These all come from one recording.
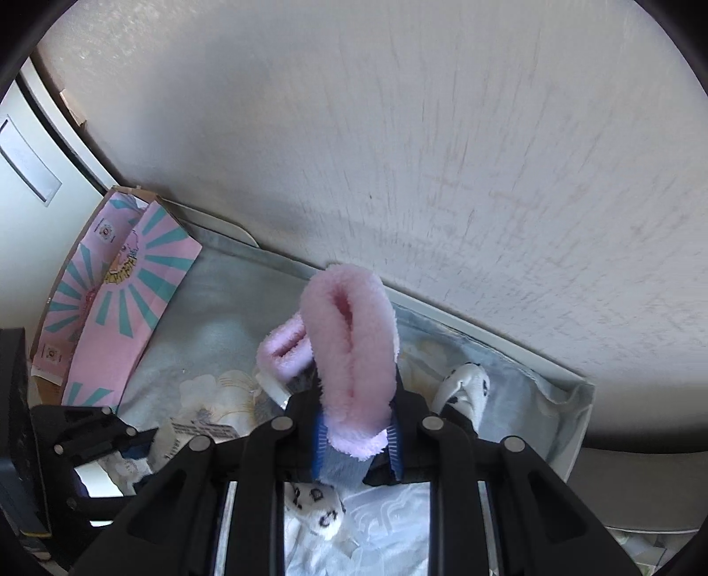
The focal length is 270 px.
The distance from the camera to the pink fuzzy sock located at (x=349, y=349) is 106 mm.
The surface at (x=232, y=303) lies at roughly 269 mm from the camera.
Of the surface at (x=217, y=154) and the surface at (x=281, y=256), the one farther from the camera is the surface at (x=281, y=256).
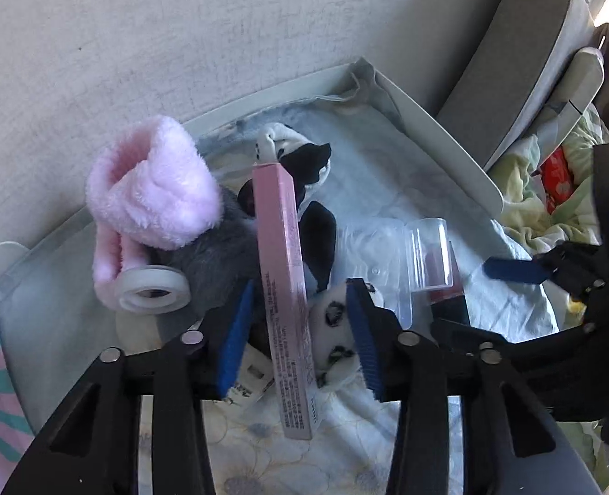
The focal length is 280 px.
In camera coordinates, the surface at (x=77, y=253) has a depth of 191 mm.
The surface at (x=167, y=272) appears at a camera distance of 129 mm.
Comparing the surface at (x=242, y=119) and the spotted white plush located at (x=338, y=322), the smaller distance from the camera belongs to the spotted white plush located at (x=338, y=322).
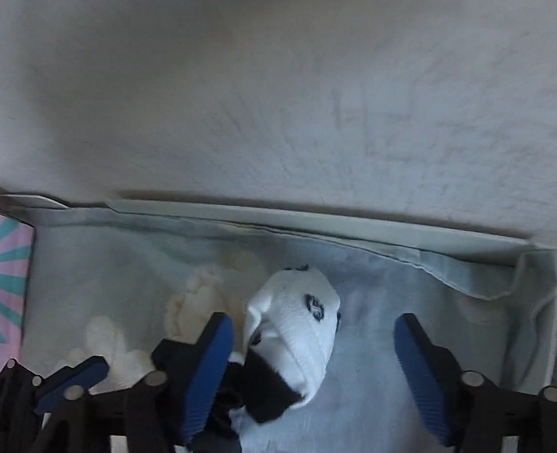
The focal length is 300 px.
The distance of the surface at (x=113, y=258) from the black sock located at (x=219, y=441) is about 166 mm.
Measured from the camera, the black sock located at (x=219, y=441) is 119 mm away.
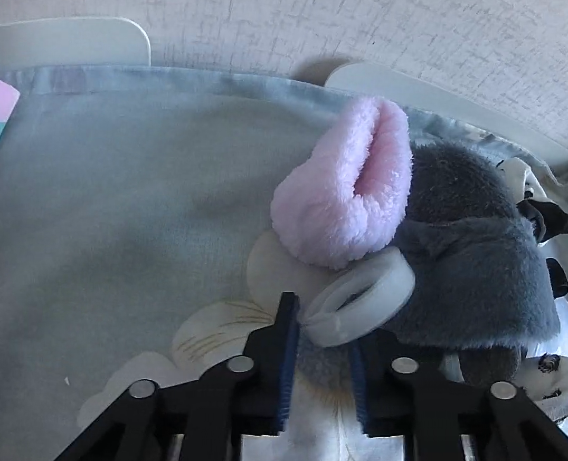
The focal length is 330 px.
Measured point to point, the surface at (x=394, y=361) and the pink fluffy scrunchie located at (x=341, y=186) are 71 mm apart.
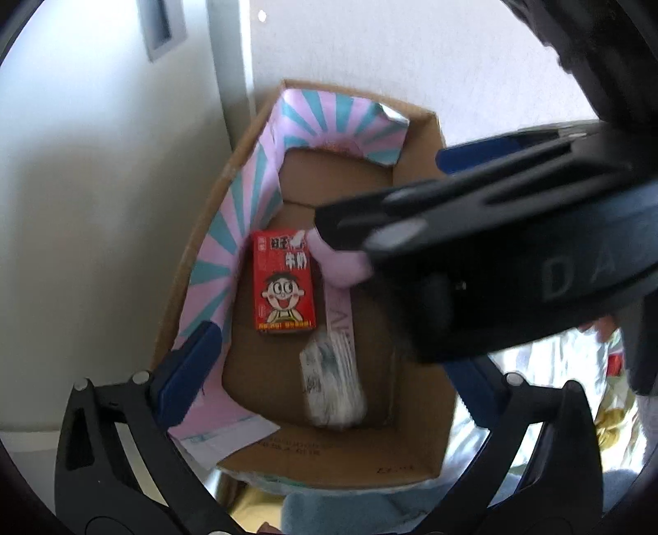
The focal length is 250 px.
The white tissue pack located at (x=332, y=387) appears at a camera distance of 196 mm.
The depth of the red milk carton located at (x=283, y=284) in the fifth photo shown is 219 mm.
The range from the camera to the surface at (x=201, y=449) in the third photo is 117 mm.
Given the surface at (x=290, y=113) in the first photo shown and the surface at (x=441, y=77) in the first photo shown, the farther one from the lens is the surface at (x=290, y=113) in the first photo shown.
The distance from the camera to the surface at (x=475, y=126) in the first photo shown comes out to 75 mm.
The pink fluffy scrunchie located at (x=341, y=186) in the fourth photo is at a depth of 126 mm.
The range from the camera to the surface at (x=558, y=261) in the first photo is 106 mm.
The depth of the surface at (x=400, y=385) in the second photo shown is 69 mm.
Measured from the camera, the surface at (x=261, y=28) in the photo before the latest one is 152 mm away.
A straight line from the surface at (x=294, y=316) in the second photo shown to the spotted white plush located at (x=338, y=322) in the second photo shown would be 22 mm long.
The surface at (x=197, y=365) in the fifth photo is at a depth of 82 mm.
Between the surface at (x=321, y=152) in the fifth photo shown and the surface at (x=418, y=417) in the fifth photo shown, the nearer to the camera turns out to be the surface at (x=418, y=417) in the fifth photo shown.
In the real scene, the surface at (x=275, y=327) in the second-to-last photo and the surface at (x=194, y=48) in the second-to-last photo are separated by 159 mm, point to point.
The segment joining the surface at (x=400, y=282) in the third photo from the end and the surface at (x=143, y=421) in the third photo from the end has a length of 134 mm.
